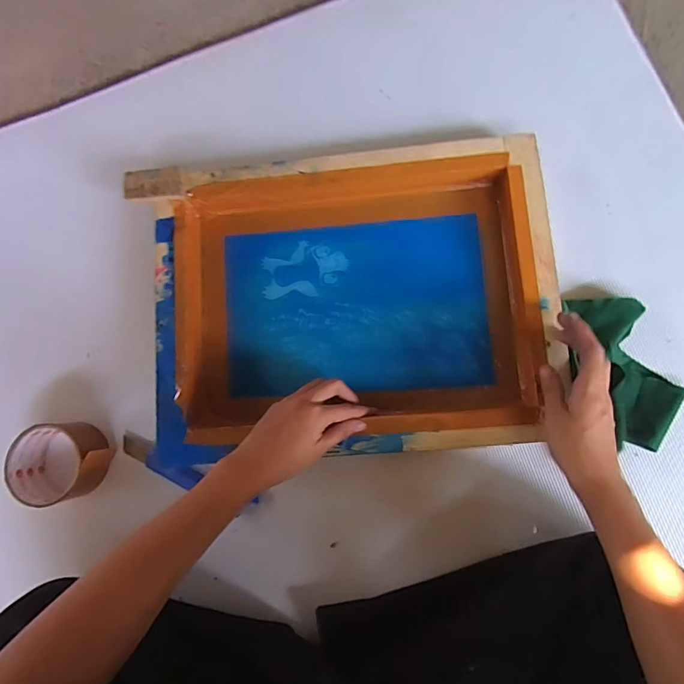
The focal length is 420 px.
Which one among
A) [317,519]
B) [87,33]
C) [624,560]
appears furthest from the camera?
[87,33]

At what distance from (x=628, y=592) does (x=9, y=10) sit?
100.6cm

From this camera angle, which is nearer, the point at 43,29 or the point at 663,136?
the point at 663,136

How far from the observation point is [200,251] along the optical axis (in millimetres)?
477

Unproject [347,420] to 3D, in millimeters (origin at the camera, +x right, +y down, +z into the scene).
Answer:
(5, 76, 410)

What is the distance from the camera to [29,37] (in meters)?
0.613

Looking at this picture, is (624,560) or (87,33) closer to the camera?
(624,560)

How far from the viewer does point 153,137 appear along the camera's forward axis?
56.5 centimetres

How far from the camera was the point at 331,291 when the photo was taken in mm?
480

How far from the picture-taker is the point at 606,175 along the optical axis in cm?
47.4

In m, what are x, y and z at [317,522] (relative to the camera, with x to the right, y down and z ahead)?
(-0.027, 0.195, 0.456)

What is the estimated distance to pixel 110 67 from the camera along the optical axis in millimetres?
603

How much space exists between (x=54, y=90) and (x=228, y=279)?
41.8 centimetres

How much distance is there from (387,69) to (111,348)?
1.537ft

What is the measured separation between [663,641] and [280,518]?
1.101ft

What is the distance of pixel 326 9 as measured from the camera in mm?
522

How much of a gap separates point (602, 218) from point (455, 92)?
0.756 ft

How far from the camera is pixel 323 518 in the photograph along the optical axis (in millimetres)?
456

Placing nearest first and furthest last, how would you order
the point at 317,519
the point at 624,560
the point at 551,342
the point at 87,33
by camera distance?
the point at 624,560
the point at 551,342
the point at 317,519
the point at 87,33

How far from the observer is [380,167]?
1.487 feet

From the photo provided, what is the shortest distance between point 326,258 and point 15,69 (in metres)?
0.556

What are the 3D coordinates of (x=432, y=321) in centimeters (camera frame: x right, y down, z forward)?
(9.9, -2.3, 46.4)

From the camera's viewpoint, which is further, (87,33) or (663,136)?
(87,33)
